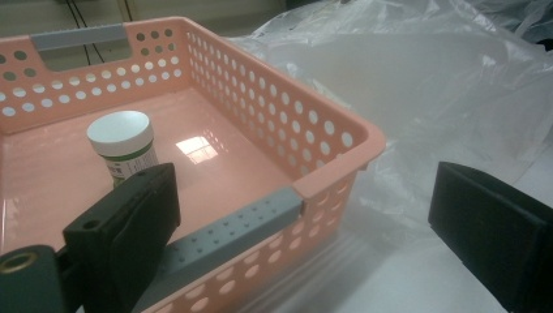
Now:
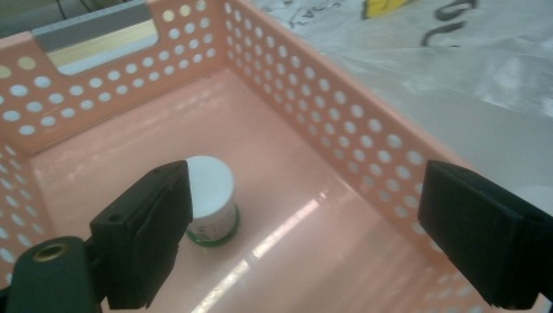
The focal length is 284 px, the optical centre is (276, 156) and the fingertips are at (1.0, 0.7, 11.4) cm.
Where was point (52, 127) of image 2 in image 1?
[31, 113]
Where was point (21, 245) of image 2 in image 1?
out of view
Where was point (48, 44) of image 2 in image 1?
[41, 46]
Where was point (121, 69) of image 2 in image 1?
[98, 74]
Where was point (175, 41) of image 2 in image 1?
[145, 58]
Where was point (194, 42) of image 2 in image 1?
[163, 61]
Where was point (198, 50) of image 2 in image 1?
[166, 68]
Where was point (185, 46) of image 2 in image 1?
[155, 63]
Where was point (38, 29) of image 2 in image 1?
[35, 34]
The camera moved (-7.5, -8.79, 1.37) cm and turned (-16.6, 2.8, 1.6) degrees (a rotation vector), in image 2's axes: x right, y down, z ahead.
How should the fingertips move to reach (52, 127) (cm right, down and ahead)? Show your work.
Match in image 1: (31, 113)
Lens distortion: small
Without the rotation = (31, 113) rotated by (16.6, -2.8, -1.6) degrees = (-21, 26)
Parallax in y = 26 - 127 = -101 px
Pixels from centre = 26 - 156 = -130 px
Depth = (focal length * move down - pixels from centre * move ahead) / parallax = (284 * (-8.79) - (-130) * 1.37) / (-101) = (-2496.36 - (-178.1)) / (-101) = -2318.26 / (-101) = 23.0 cm
Right of the camera ≈ -18.4 cm
Down from the camera ≈ -2.4 cm
Offset = (right, down, depth) - fingertips = (-18.4, -2.4, 23.0) - (1.0, 0.7, 11.4) = (-19.4, -3.1, 11.6) cm
Would closing now pinch that exact spot? no
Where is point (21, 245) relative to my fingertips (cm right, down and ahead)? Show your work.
Match in image 1: out of view, so can't triangulate
Depth by eye ≈ 15.5 cm
Right of the camera ≈ -14.1 cm
Down from the camera ≈ 4.9 cm
Offset = (right, down, depth) - fingertips = (-14.1, 4.9, 15.5) - (1.0, 0.7, 11.4) = (-15.1, 4.2, 4.1) cm
Would closing now pinch that exact spot? no
